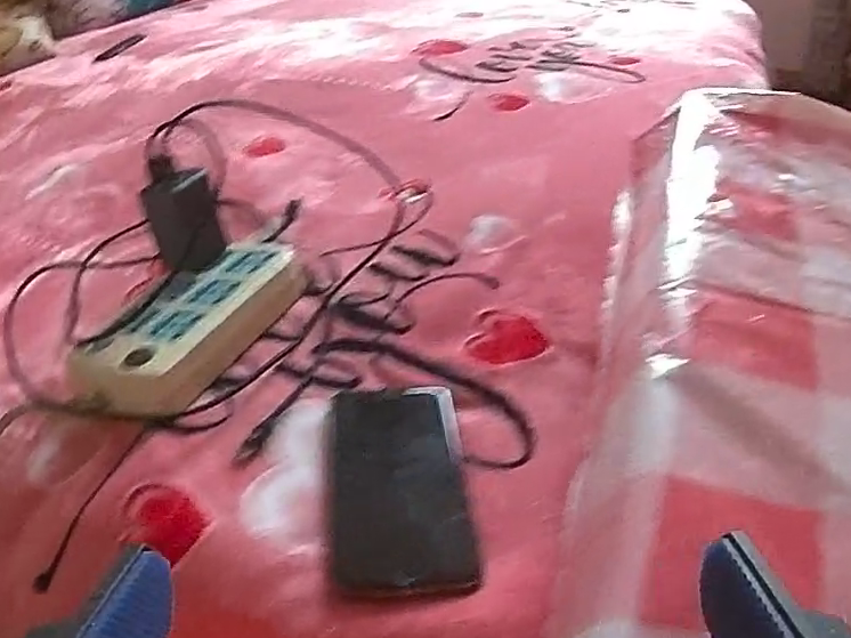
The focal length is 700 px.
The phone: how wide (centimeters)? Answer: 6.5
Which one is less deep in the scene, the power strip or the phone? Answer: phone
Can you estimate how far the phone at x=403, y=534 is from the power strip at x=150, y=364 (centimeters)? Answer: 18.3
